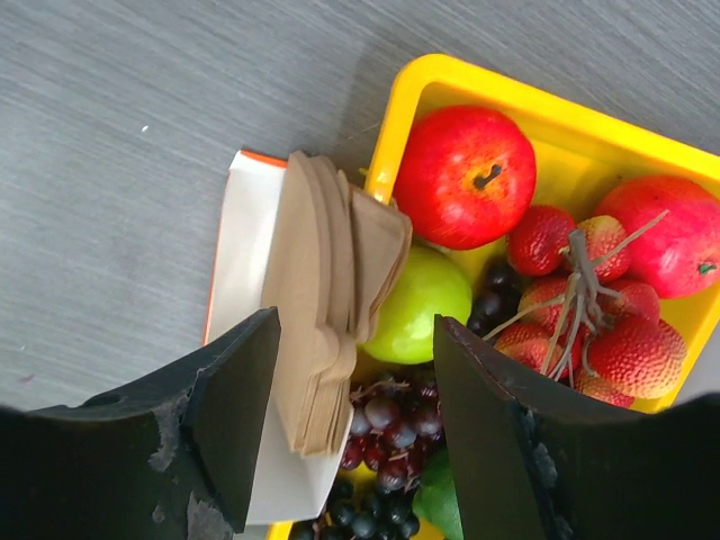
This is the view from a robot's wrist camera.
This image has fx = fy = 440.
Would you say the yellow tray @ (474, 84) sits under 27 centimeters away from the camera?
yes
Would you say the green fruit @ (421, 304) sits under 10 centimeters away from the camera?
no
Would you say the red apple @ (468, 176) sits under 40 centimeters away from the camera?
yes
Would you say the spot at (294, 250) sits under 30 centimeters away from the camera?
yes
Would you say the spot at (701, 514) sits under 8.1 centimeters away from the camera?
yes
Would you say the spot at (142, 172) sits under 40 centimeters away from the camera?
yes
